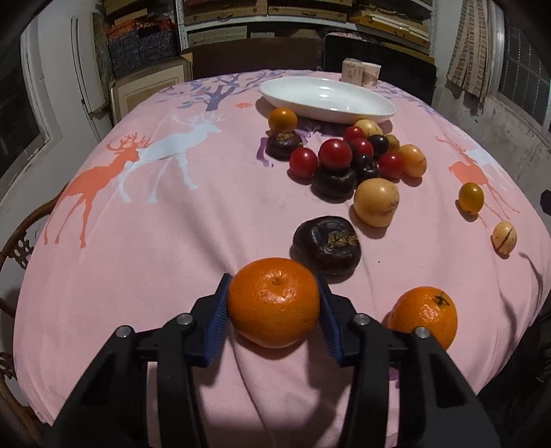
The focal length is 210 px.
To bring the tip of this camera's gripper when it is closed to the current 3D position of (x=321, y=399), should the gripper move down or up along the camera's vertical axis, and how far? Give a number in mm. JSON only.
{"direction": "down", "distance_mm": 55}

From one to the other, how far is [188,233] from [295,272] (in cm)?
9.7

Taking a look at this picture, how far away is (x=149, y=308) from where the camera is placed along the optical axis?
118 mm

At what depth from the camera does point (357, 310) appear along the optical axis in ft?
0.396

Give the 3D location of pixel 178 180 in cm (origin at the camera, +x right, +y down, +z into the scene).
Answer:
(-9.4, -4.7, 19.5)

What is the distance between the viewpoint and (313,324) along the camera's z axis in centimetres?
9.7

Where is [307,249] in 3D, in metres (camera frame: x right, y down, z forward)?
(0.022, 0.014, 0.135)

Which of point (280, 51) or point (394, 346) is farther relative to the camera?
point (280, 51)

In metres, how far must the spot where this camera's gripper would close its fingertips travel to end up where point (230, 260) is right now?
0.033

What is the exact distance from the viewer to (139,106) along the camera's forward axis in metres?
0.421

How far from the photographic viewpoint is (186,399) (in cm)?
4.0

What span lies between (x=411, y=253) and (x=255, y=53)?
1.476m

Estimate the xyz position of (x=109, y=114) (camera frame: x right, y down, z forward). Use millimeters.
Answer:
(-1227, -844, 1068)

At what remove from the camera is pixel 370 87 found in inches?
20.39

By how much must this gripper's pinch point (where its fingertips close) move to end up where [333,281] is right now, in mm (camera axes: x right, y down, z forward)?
(42, 2, 6)

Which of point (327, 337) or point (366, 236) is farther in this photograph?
point (366, 236)

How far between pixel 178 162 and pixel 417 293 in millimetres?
247

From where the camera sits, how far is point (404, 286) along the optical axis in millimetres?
129

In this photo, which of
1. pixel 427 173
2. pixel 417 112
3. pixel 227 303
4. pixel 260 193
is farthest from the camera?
pixel 417 112

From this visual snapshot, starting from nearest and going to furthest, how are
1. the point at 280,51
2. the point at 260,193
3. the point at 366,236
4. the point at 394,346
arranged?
the point at 394,346, the point at 366,236, the point at 260,193, the point at 280,51

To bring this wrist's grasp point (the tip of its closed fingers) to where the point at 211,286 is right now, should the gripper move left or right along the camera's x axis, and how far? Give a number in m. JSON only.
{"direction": "left", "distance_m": 0.039}

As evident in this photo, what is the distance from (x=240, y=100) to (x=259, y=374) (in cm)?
43.7

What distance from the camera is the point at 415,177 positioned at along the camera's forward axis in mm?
212

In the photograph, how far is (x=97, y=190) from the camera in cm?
19.4

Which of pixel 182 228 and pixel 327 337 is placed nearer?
pixel 327 337

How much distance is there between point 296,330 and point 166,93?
686 millimetres

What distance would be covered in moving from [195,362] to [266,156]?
0.698ft
